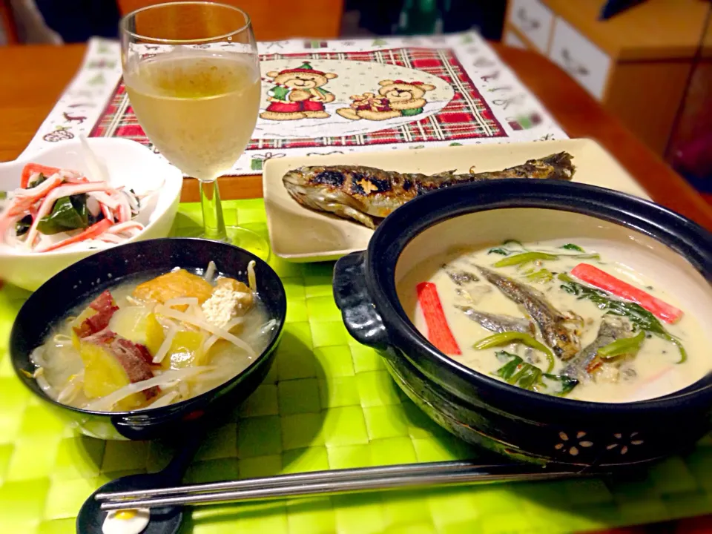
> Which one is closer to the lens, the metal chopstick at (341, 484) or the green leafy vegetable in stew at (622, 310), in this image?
metal chopstick
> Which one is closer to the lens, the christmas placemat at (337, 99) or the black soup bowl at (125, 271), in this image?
black soup bowl
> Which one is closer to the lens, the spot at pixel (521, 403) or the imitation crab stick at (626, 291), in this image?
spot at pixel (521, 403)
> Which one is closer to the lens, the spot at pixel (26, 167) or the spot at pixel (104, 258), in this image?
spot at pixel (104, 258)
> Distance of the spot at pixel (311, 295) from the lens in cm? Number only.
45.6
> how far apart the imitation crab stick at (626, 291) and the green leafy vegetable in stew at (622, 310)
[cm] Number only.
1.3
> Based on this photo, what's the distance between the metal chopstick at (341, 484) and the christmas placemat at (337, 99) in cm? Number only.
41.5
